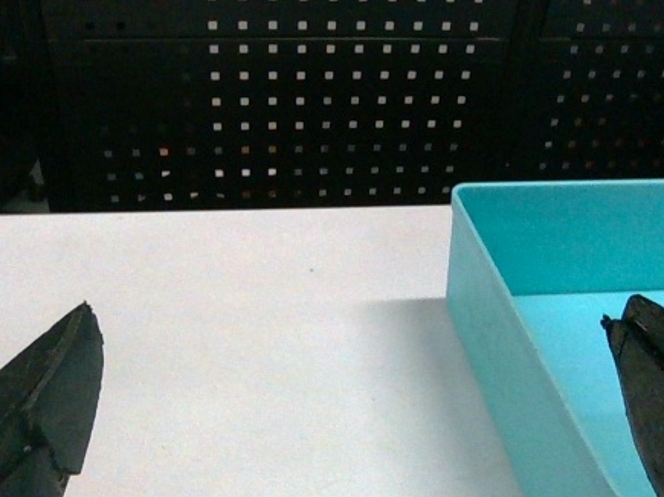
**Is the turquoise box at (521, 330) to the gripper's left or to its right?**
right

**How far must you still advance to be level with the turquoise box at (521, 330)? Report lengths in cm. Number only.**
16.5

